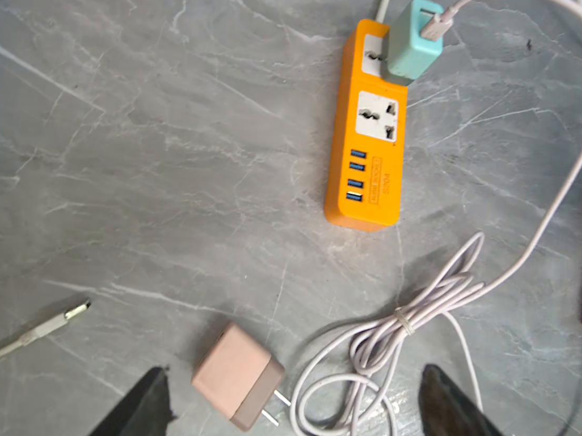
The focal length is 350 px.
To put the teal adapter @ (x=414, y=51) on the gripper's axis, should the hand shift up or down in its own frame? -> up
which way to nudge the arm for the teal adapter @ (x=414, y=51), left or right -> right
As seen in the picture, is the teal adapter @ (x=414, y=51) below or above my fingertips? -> above
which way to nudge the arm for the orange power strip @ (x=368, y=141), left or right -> right
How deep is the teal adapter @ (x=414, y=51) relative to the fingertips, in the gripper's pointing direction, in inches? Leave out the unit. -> 7.7
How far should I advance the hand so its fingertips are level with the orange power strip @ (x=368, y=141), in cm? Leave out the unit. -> 19.2
